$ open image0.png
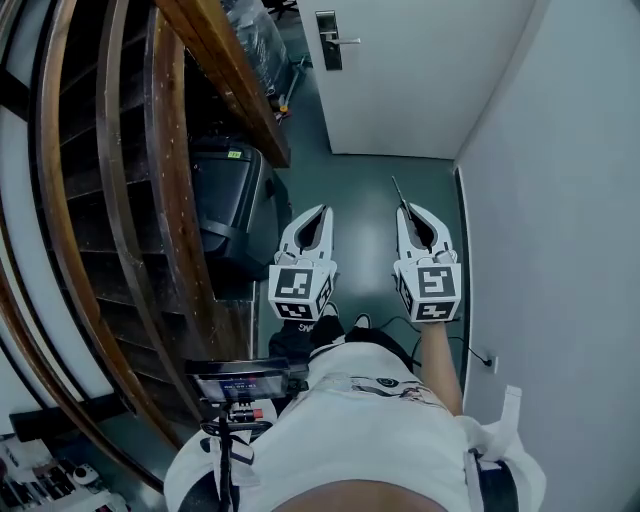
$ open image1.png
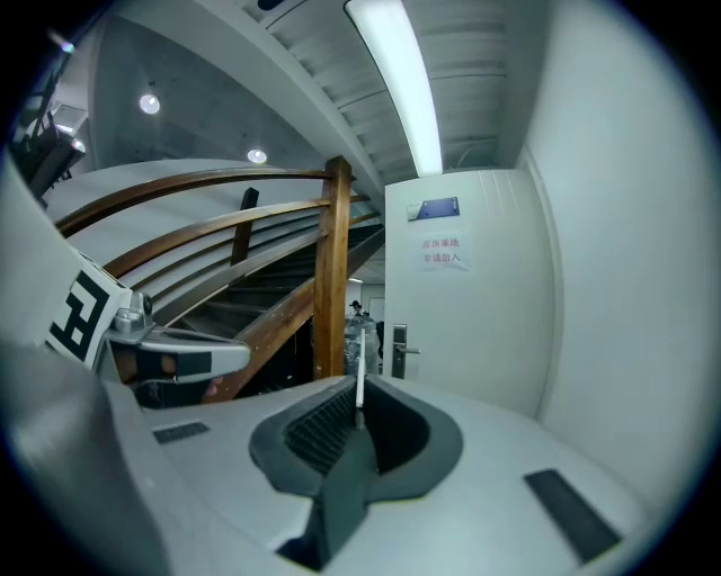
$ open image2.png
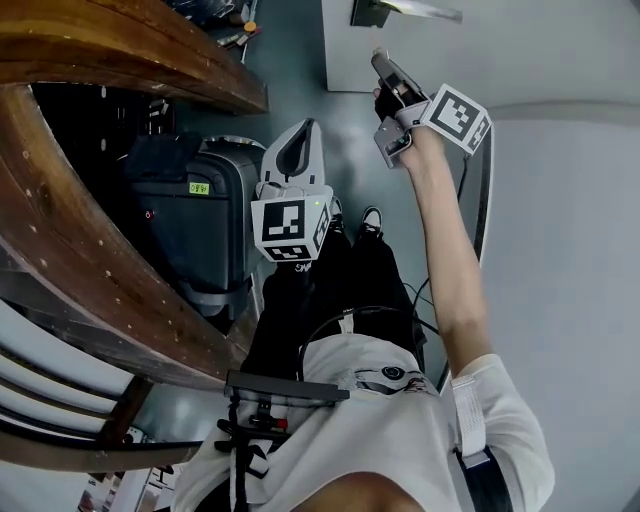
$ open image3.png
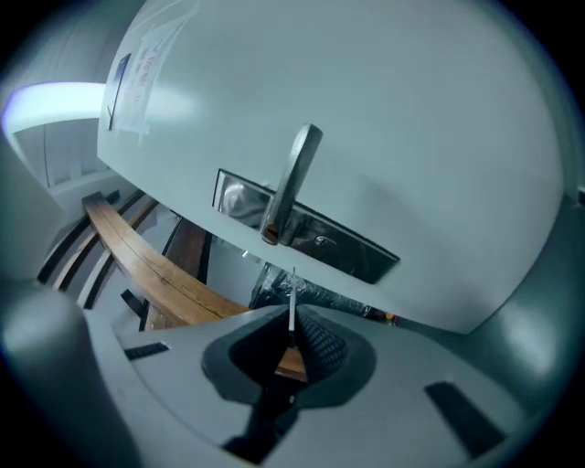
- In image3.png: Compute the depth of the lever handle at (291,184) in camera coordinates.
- I'd say 11.9 centimetres.
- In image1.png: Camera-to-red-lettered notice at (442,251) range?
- That's 81.1 centimetres.
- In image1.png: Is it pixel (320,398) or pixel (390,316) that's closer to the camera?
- Pixel (320,398) is nearer.
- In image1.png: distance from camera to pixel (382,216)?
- The depth is 200.7 centimetres.
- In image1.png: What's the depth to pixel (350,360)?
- 147.0 centimetres.
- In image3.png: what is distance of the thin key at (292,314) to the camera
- 10.1 centimetres from the camera.
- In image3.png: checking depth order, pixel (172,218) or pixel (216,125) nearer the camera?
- Pixel (216,125) sits closer.
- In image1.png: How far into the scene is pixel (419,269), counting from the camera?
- It's roughly 86.1 centimetres from the lens.
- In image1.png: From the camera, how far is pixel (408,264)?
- Close to 89.1 centimetres.
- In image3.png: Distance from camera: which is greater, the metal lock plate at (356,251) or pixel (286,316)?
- It would be the metal lock plate at (356,251).
